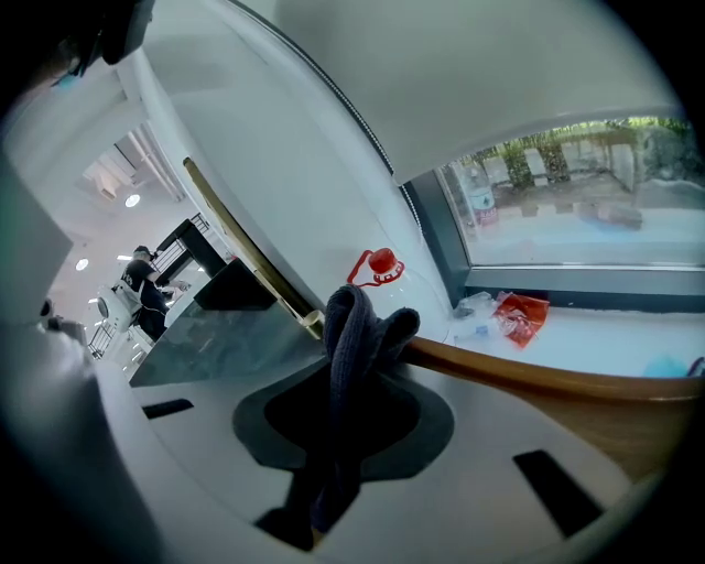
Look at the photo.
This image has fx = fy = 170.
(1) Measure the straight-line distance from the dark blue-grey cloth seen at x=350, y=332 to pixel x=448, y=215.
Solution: 378 mm
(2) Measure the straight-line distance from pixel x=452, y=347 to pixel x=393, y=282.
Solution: 103 mm
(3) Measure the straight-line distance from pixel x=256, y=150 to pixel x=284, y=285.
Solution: 194 mm
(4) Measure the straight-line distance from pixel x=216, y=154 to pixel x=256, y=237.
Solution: 111 mm
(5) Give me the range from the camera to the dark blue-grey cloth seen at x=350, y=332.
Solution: 85 mm
